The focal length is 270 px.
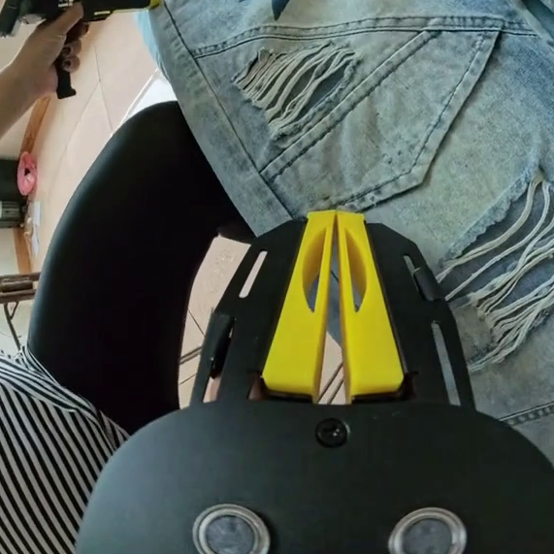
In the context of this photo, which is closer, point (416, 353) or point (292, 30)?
point (416, 353)

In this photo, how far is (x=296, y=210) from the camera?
16.9 cm

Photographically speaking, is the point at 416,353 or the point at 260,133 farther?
the point at 260,133

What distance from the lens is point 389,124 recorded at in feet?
0.44

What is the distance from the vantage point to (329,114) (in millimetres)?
150

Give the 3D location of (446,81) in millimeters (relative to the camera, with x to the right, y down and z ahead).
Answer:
(97, -114, 112)

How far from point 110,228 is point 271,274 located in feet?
0.62

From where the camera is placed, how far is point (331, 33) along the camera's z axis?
0.14m

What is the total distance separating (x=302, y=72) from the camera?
0.494 ft

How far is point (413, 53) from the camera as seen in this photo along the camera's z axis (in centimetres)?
11.6

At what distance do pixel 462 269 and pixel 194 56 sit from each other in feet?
0.87

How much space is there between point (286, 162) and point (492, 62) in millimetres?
150

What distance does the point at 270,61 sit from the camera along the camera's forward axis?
0.516 feet

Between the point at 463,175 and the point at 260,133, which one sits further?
the point at 260,133

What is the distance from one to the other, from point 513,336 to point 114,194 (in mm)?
311

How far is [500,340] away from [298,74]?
0.22m

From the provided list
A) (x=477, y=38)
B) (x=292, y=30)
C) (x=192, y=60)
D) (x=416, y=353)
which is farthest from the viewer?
(x=192, y=60)

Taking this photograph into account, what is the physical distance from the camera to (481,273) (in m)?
0.12

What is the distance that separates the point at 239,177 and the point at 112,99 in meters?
1.45

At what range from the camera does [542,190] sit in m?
0.10

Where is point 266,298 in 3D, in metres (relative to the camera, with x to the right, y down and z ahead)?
(-0.003, 0.006, 0.083)

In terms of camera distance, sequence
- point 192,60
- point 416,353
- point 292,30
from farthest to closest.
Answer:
point 192,60 > point 292,30 > point 416,353

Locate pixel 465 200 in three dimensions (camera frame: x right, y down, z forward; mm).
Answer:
(104, -40, 123)
